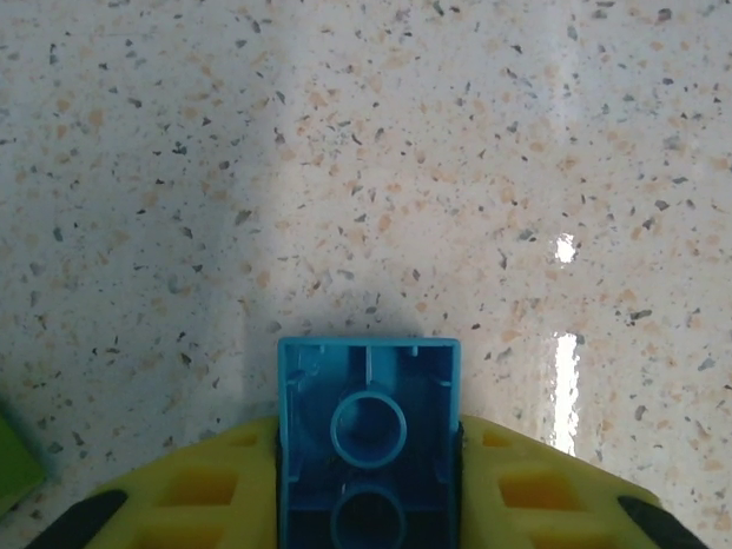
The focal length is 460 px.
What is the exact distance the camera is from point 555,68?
11.2 cm

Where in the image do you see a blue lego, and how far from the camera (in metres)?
(369, 419), 0.082 metres

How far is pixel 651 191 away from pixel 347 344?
8.1 cm

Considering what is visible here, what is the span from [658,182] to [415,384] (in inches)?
3.01

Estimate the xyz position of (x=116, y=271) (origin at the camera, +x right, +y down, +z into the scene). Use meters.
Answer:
(-0.058, -0.001, 0.105)

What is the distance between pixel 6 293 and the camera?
0.341ft

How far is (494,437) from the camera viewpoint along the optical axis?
0.263ft

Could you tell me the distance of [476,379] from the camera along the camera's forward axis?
10.1cm

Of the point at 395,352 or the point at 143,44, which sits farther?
the point at 143,44

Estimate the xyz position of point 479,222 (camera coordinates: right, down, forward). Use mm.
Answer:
(26, -12, 106)

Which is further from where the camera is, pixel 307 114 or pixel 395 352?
pixel 307 114

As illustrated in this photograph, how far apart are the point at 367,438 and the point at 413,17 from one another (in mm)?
99

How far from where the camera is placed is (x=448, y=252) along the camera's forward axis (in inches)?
4.15

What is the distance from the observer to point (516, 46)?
11.3cm

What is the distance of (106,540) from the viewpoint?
52 mm

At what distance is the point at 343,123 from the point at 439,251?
0.038m

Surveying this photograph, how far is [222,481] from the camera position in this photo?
0.067 metres

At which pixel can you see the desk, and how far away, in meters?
[338, 171], 0.108 meters
